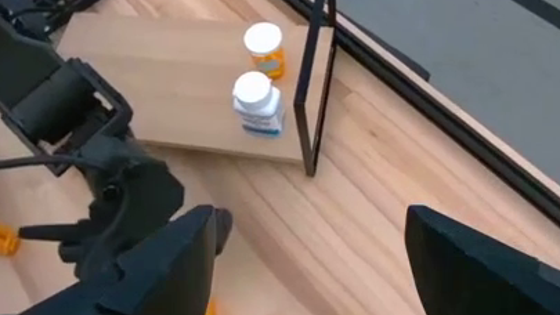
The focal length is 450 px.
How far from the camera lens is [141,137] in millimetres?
573

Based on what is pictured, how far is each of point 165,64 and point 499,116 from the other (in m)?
1.244

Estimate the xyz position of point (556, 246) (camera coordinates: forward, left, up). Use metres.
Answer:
(0.500, -0.304, -0.098)

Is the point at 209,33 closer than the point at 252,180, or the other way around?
the point at 252,180

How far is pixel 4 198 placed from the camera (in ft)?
2.014

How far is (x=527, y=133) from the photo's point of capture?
1.454m

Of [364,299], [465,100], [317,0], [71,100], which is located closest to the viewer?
[71,100]

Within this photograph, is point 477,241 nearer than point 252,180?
Yes

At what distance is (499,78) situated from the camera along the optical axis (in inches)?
60.82

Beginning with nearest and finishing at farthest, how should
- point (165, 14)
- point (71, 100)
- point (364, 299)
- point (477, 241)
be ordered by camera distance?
point (477, 241), point (71, 100), point (364, 299), point (165, 14)

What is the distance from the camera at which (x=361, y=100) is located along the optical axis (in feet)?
1.982

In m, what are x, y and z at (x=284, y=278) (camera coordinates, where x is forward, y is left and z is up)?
(0.523, -0.004, -0.139)

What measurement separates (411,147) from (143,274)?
20.93 inches

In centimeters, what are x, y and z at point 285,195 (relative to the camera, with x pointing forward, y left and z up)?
(56.3, -0.6, -4.7)

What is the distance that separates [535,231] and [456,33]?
4.274 feet

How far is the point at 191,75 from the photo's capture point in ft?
1.973

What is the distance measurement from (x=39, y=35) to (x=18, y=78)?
410mm

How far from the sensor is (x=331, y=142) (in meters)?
0.584

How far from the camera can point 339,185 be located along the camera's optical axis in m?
0.559

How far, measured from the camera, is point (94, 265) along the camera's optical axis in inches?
15.27

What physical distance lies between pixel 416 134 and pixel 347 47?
6.28 inches

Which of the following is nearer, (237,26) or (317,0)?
(317,0)
